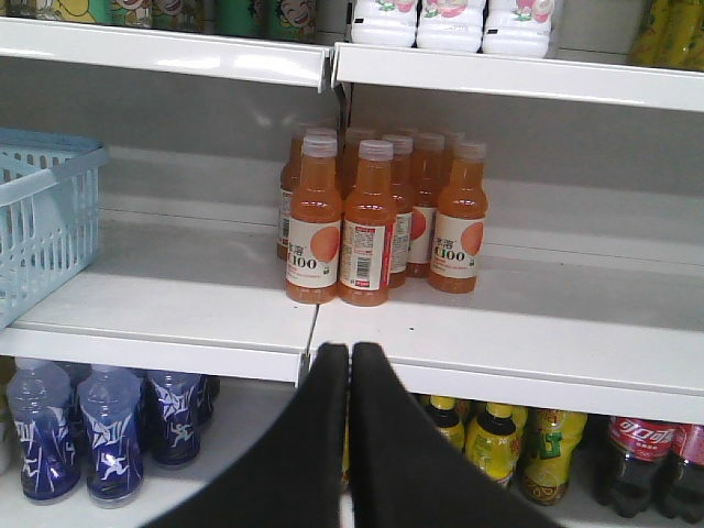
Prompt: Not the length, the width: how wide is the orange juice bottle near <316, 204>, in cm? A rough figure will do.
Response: Approximately 6 cm.

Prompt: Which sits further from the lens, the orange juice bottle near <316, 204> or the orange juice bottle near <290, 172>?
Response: The orange juice bottle near <290, 172>.

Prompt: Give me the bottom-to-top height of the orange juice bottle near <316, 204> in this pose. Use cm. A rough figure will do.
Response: Approximately 19 cm.

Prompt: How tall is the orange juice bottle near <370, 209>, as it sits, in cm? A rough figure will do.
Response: Approximately 19 cm.

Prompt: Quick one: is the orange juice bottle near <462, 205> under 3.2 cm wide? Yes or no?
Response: No.

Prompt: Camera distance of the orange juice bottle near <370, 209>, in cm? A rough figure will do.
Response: Approximately 63 cm.

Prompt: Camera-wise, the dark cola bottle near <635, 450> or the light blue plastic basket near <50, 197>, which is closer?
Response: The light blue plastic basket.

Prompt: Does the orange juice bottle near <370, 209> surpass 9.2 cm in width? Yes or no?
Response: No.

